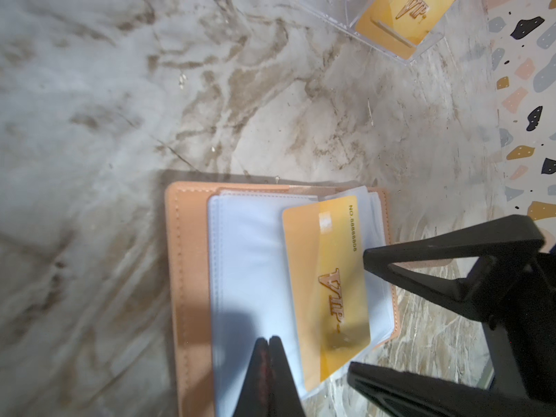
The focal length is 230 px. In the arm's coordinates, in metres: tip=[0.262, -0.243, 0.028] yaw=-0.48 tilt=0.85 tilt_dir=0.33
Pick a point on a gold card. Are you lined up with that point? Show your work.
Gold card: at (321, 226)
Going straight down, the gripper lands at: (246, 337)
Offset right in the picture ≈ 0.037 m
Offset up in the picture ≈ 0.048 m
Picture right, in the arm's axes = (cos(yaw), sin(yaw)) = (cos(-0.48), sin(-0.48)) = (0.887, -0.462)
Picture up, in the arm's axes = (-sin(yaw), cos(yaw)) = (0.462, 0.887)
Move = offset right × picture right + offset up × picture up = 0.037 × (0.887, -0.462) + 0.048 × (0.462, 0.887) = (0.055, 0.025) m
New position = tip + move = (0.262, -0.243) + (0.055, 0.025) = (0.317, -0.218) m
Length of the move = √(0.055² + 0.025²) = 0.060 m
Lined up (within 0.02 m)? 0.060 ≥ 0.02, so no
